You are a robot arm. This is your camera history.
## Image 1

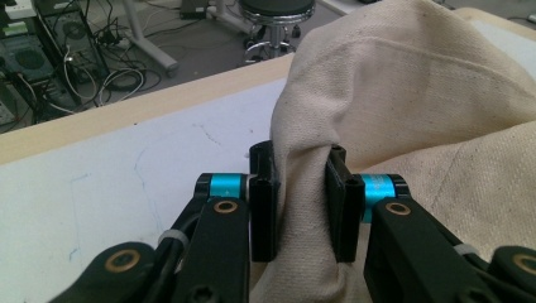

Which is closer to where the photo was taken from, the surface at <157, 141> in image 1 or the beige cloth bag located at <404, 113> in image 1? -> the beige cloth bag located at <404, 113> in image 1
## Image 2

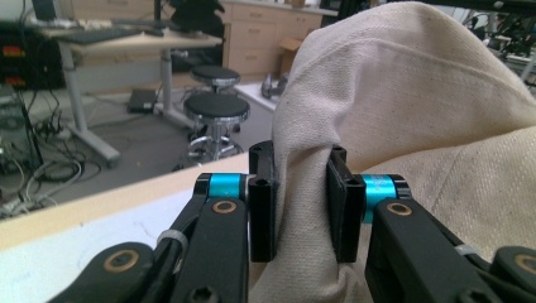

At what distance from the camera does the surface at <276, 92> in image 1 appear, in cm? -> 32.0 cm
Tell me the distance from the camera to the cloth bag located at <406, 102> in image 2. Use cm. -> 14.2 cm
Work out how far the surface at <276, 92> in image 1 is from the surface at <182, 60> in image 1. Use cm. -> 139.1 cm
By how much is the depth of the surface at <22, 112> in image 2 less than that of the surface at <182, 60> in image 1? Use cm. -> 31.9 cm
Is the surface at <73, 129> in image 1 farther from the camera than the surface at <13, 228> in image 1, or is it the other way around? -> the surface at <73, 129> in image 1
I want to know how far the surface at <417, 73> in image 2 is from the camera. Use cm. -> 13.5 cm
